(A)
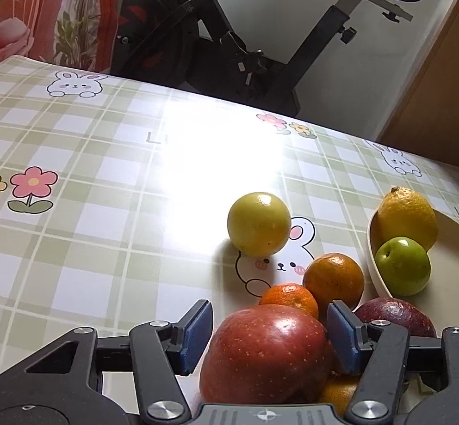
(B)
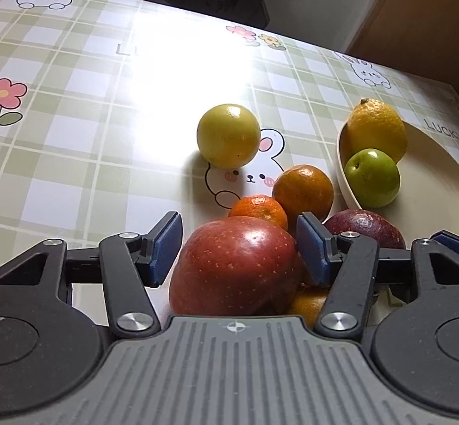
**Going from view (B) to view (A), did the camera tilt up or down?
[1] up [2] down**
[1]

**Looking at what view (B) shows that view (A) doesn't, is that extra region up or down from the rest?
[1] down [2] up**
[1]

